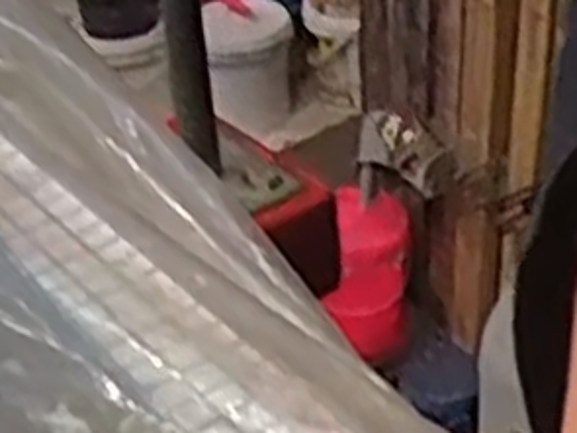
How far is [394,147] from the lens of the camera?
138.7 centimetres

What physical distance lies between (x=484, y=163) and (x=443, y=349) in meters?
0.250

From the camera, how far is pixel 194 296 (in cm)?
35.4

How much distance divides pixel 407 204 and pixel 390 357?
17.7cm

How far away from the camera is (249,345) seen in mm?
339

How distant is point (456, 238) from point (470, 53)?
0.190m

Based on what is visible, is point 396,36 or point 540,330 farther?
point 396,36

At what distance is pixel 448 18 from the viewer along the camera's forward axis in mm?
1328

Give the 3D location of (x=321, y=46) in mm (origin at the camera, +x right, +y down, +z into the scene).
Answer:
(40, -203, 1661)

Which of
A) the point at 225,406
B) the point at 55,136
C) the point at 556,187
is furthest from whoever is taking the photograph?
the point at 55,136

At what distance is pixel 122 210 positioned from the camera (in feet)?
1.285

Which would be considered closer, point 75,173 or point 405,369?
point 75,173

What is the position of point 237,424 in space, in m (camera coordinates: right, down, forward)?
(-0.012, 0.047, 0.313)

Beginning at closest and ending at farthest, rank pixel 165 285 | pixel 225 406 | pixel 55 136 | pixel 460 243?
1. pixel 225 406
2. pixel 165 285
3. pixel 55 136
4. pixel 460 243

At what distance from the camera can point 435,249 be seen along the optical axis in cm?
140.3

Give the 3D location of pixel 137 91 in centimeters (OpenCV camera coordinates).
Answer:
(-17.6, -14.6, 163.4)

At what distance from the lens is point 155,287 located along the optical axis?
0.360 metres

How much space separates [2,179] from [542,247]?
21.5 centimetres

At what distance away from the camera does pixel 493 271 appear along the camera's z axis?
139.1 cm

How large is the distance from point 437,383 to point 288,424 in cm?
119.4

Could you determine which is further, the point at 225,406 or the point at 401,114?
the point at 401,114

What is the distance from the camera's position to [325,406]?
1.034ft

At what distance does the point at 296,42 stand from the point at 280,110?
83mm
